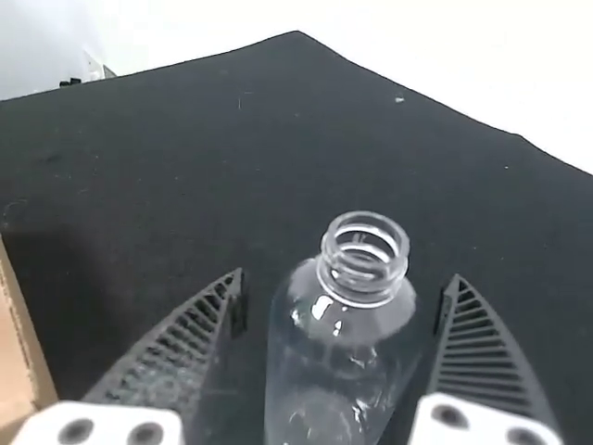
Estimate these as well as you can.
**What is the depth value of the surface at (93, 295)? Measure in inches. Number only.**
9.5

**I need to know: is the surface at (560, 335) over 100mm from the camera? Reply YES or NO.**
YES.

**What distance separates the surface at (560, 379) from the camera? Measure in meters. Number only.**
0.215

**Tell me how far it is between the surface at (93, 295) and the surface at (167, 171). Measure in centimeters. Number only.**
11.3

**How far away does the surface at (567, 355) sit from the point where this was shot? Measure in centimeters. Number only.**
22.5

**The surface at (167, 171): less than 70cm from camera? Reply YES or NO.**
YES.

